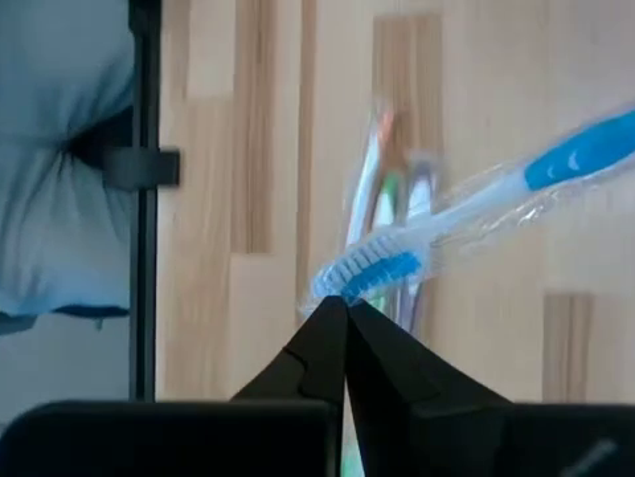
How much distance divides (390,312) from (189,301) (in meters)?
0.127

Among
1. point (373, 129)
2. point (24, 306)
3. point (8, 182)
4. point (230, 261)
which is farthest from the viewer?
point (24, 306)

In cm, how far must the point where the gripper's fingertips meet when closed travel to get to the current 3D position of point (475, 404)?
5.4

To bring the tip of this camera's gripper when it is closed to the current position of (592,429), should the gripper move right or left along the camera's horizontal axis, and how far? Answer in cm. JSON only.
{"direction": "right", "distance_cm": 1.6}

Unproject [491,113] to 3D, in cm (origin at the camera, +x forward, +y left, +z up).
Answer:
(22.8, -9.1, 6.6)

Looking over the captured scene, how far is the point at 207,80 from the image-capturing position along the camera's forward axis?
10.66 inches

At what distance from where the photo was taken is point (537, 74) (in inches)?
8.77

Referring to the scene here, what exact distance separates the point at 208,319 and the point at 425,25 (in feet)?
0.699

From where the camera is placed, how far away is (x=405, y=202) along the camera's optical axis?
0.238m

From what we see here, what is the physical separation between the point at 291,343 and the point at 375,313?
0.024m

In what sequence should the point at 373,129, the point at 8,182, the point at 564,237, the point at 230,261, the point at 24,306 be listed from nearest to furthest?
the point at 564,237
the point at 373,129
the point at 230,261
the point at 8,182
the point at 24,306

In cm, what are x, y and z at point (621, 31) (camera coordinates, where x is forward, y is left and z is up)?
(21.4, -14.8, 10.1)

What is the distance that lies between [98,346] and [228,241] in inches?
41.97

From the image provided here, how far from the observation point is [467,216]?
23.0 cm

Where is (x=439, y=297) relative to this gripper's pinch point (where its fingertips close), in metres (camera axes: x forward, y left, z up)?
(0.124, -0.059, -0.013)

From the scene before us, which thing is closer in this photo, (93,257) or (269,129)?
(269,129)

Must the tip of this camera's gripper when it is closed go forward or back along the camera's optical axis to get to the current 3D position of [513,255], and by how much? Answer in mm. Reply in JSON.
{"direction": "forward", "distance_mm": 115}

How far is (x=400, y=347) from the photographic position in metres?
0.076

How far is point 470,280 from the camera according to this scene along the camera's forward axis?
230mm

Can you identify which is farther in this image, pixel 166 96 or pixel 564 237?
pixel 166 96

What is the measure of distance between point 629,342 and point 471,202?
0.328ft

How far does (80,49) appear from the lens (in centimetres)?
54.9

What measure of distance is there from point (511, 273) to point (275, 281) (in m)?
0.130

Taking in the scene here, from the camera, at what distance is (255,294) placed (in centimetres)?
26.1

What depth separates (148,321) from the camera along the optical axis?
0.919 feet

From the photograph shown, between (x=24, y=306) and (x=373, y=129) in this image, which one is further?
(x=24, y=306)

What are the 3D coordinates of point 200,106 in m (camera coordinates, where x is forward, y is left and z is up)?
(0.271, 0.075, 0.084)
